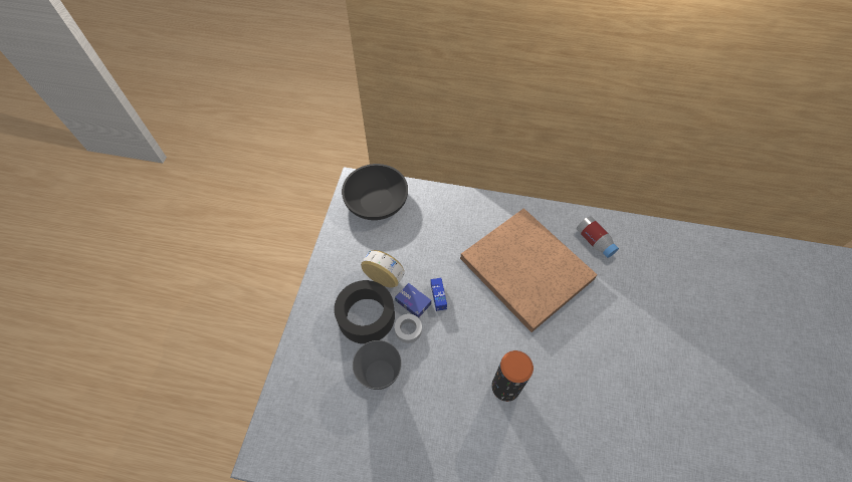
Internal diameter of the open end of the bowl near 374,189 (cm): 13.7 cm
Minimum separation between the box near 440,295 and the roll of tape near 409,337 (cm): 4.1 cm
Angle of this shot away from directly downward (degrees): 31 deg
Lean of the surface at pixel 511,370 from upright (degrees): 89 deg
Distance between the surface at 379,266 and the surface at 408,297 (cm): 9.2 cm
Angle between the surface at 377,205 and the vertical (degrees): 90 deg
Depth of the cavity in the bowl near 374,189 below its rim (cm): 3.9 cm
